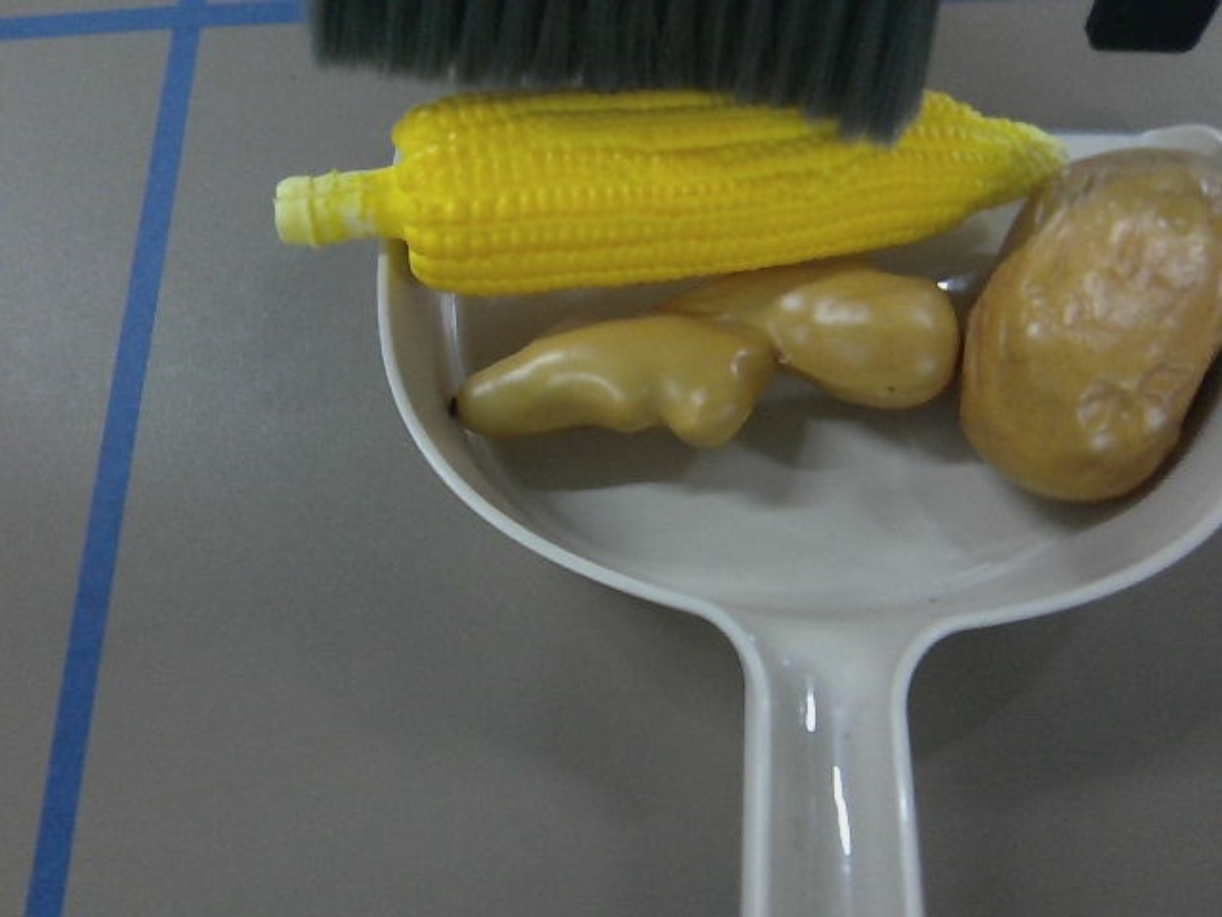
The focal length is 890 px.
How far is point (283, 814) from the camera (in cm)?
23.7
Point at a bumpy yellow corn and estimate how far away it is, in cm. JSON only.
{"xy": [669, 182], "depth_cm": 21.6}
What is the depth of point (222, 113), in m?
0.299
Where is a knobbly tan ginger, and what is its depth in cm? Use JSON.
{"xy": [726, 352], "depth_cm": 23.0}
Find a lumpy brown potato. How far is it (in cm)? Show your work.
Pixel: (1089, 325)
Opposite edges: (1091, 159), (1091, 501)
Size in pixels = 501 − 159 = 342 px
Real size ≈ 8.5 cm
Depth = focal length × real size / size in pixels = 890 × 8.5 / 342 = 22.1 cm
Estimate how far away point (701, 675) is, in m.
0.241
